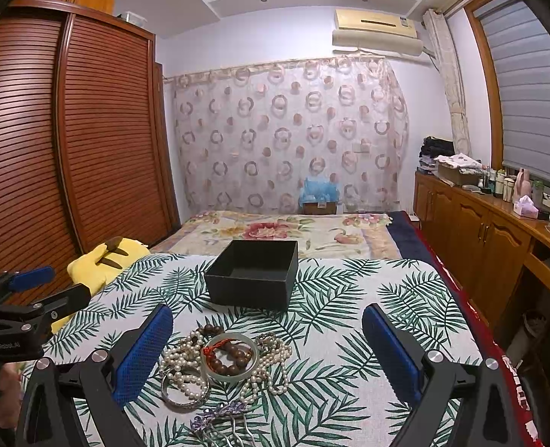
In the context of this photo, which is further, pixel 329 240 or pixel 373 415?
pixel 329 240

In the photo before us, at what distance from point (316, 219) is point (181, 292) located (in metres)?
1.185

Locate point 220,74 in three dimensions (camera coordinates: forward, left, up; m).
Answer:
(1.935, 0.525, 1.495)

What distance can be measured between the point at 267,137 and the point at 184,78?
3.716 ft

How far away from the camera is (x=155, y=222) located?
1316mm

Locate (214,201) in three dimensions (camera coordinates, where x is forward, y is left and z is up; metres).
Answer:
(2.385, 0.634, 0.233)

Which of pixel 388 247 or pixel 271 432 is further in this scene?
pixel 388 247

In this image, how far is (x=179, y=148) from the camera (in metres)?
2.232

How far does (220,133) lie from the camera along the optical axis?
7.009 feet

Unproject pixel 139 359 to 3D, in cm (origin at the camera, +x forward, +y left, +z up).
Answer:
(6.9, 5.4, -5.3)

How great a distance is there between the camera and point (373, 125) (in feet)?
6.214

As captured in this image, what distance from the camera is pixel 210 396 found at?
0.648 feet

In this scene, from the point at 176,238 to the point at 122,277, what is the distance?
81.8 centimetres

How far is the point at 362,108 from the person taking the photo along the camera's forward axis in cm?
186.9

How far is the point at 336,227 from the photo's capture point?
1.349 meters

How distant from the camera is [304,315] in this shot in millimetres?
317

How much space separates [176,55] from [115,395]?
2.855 m

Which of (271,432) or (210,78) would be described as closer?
(271,432)

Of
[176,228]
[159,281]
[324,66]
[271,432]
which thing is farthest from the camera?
[324,66]

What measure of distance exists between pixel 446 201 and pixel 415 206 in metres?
0.611

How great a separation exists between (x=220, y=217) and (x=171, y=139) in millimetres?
1276

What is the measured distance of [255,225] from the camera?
146.6cm

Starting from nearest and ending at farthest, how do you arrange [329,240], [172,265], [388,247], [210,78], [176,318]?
[176,318]
[172,265]
[388,247]
[329,240]
[210,78]
